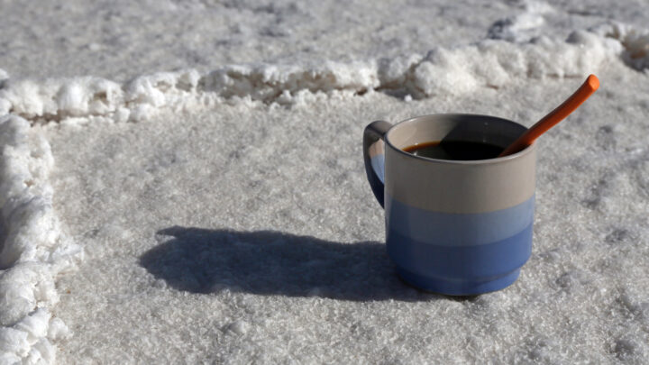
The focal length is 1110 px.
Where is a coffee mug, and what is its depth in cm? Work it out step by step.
Location: (453, 202)
Edges: (405, 121), (504, 287)
Size in the image = sqrt((504 - 405)**2 + (287 - 121)**2) = 193 px
True size ~ 10.9 cm
Depth = focal length * true size / size in the image = 1110 * 10.9 / 193 = 62.7 cm
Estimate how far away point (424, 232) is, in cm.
62.8
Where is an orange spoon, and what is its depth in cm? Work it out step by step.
Location: (554, 116)
Edges: (498, 156), (598, 80)
Size in the image = sqrt((598 - 498)**2 + (156 - 80)**2) = 126 px
True size ~ 6.9 cm
Depth = focal length * true size / size in the image = 1110 * 6.9 / 126 = 60.8 cm
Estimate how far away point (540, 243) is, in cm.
71.9
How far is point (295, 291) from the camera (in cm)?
66.9
